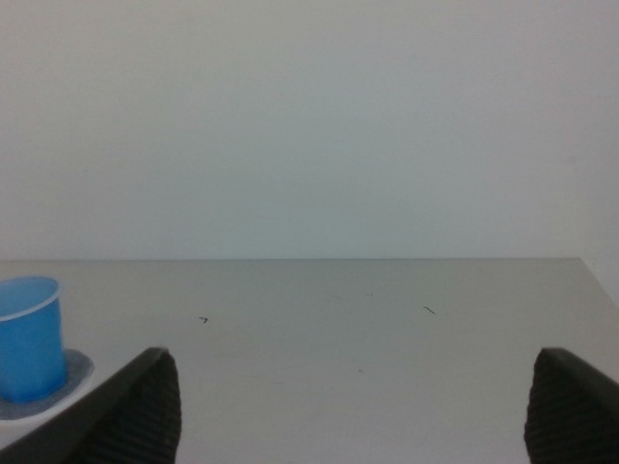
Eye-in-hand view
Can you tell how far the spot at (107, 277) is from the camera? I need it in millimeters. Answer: Around 646 millimeters.
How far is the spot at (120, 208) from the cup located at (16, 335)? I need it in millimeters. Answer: The distance is about 277 millimeters.
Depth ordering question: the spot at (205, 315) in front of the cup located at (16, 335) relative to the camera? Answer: No
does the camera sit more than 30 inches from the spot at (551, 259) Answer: No
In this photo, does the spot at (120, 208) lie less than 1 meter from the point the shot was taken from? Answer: Yes
